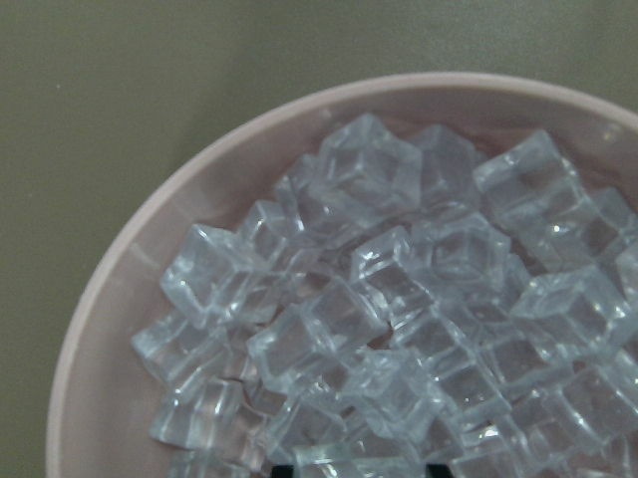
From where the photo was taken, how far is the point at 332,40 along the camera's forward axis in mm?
207

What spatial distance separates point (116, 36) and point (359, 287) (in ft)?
0.54

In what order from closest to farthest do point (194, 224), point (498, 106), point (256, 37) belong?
point (498, 106) → point (194, 224) → point (256, 37)

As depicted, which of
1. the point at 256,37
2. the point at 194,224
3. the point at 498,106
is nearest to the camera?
the point at 498,106

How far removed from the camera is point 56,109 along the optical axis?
0.711ft

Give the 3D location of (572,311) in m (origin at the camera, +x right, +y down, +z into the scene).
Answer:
(0.072, 0.021, 0.132)

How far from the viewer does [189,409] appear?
0.16m

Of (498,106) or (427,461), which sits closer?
(498,106)

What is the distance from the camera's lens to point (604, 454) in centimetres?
15.2

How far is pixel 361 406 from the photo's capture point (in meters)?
0.16

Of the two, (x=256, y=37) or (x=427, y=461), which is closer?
(x=427, y=461)

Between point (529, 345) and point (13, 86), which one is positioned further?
point (13, 86)

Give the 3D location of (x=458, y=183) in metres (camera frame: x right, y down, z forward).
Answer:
(0.040, -0.016, 0.135)

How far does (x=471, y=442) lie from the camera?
0.16 metres

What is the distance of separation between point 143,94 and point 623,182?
0.19 metres

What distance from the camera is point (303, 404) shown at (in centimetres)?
16.7

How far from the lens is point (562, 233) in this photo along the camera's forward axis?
0.450 ft

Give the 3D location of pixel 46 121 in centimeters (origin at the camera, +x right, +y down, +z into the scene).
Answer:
(-12.9, -5.5, 21.7)

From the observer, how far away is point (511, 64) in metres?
0.20

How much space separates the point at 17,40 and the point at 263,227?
16.8cm

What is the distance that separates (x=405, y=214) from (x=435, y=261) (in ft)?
0.07

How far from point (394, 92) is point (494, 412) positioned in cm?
11.3

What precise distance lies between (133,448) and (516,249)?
0.14m
